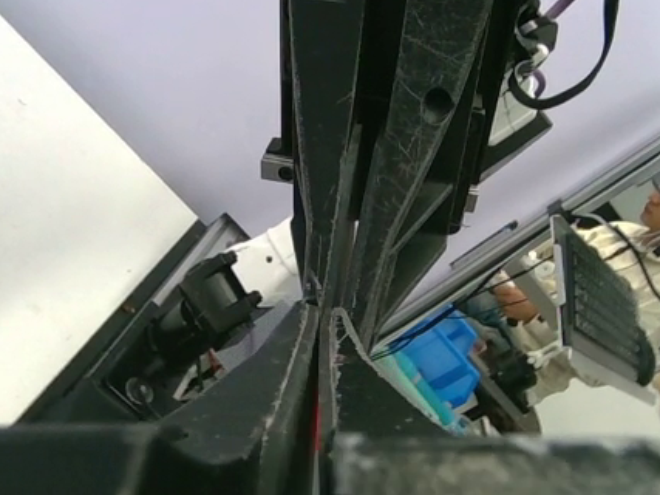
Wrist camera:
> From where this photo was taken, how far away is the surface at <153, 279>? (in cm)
It's 73.2 cm away.
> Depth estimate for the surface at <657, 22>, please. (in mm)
It's about 717 mm away.
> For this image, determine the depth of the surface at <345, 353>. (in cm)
It's roughly 10.8 cm from the lens.
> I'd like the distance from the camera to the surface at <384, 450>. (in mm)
It's about 33 mm away.
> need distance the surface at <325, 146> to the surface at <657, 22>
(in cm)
Roughly 71.9 cm.
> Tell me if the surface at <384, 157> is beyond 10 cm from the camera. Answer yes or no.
yes
